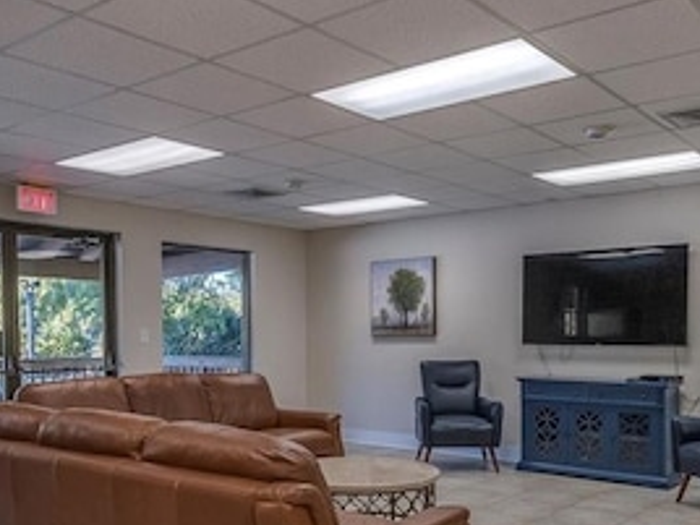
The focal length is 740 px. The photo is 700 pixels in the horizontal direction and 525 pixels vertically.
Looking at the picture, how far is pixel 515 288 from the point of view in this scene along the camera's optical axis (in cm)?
710

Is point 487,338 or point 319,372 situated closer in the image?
point 487,338

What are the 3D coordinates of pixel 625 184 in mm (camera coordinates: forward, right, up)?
(6134, 2258, 612)

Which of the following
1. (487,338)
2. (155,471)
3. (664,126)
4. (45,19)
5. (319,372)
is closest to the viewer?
(155,471)

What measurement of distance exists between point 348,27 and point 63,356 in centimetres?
465

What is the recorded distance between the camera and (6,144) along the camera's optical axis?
196 inches

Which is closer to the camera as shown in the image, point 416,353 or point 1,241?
point 1,241

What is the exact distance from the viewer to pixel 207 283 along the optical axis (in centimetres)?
810

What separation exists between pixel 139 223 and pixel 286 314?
84.7 inches

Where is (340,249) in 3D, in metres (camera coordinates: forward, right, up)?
(8.59, -0.10, 0.11)

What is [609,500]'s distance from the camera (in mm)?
5227

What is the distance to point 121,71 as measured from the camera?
3604mm

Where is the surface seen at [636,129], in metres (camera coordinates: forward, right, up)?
(4.56, 1.73, 0.78)

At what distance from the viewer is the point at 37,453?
2.68 meters

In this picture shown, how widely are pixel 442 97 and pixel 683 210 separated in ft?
10.2

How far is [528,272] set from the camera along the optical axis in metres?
6.87

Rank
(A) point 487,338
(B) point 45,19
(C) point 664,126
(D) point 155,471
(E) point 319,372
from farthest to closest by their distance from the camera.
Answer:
(E) point 319,372
(A) point 487,338
(C) point 664,126
(B) point 45,19
(D) point 155,471

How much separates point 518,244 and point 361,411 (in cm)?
262

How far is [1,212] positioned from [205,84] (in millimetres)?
3244

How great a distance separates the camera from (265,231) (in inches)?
330

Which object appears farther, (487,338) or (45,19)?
(487,338)

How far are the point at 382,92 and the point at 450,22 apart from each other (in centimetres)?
103

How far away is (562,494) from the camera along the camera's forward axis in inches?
214
